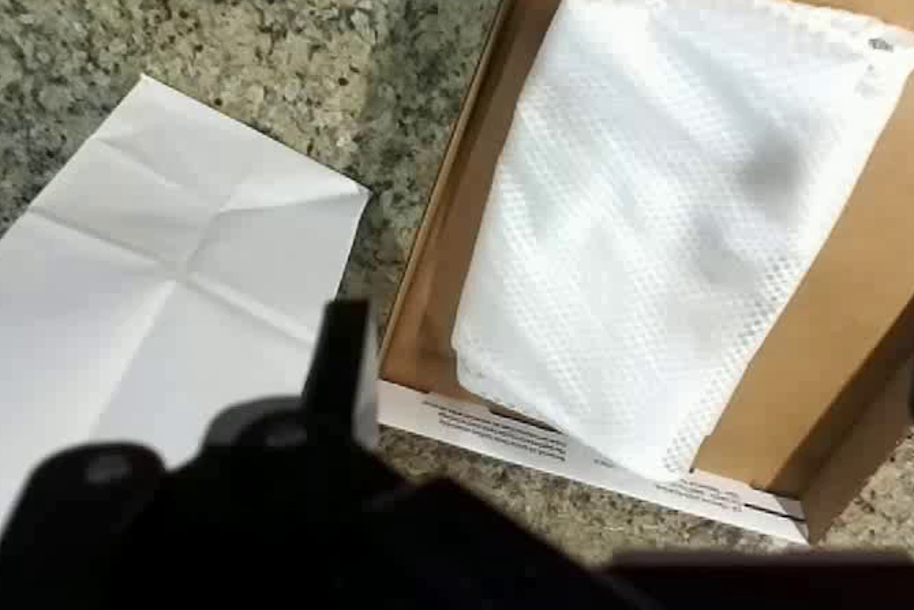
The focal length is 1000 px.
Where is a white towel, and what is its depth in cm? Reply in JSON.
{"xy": [711, 93], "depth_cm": 48.1}
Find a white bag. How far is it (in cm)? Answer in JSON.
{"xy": [128, 322], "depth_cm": 42.9}
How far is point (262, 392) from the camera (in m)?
0.443
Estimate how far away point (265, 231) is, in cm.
52.8
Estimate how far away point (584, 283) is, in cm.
58.0
